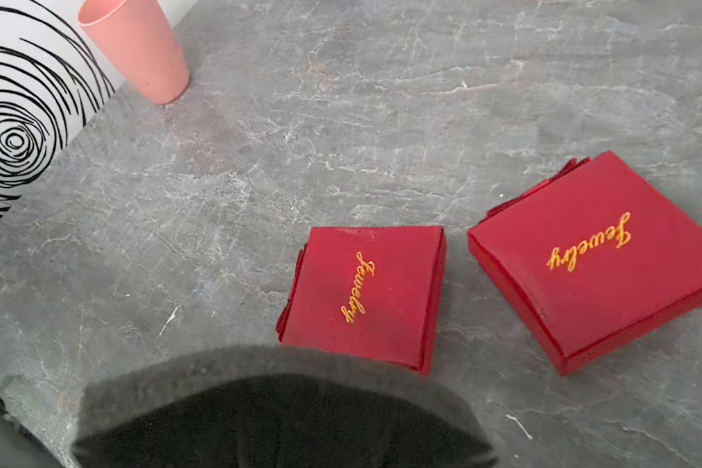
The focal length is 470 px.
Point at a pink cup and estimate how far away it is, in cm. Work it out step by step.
Position in the image: (138, 30)
Opposite edges: (107, 58), (169, 23)
Span in the image = √((169 - 107)² + (58 - 23)²) = 71 px
Actual span ≈ 7.1 cm
Depth = focal length · actual span / span in the image = 470 · 7.1 / 71 = 47.0 cm
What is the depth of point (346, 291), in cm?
27.9
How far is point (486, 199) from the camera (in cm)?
31.0
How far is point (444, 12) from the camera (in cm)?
40.8
